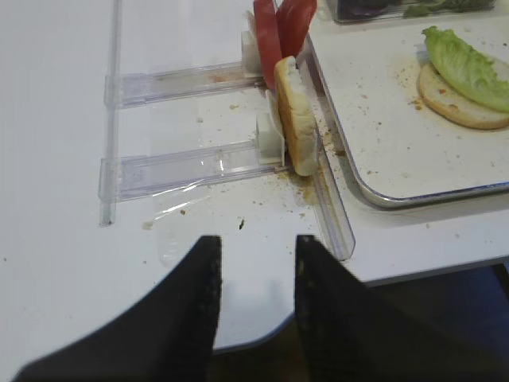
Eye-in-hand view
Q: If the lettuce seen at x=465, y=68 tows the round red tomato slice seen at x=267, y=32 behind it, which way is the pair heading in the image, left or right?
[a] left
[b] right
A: b
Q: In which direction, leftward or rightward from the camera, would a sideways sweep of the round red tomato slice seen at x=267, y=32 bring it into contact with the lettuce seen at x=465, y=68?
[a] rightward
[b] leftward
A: a
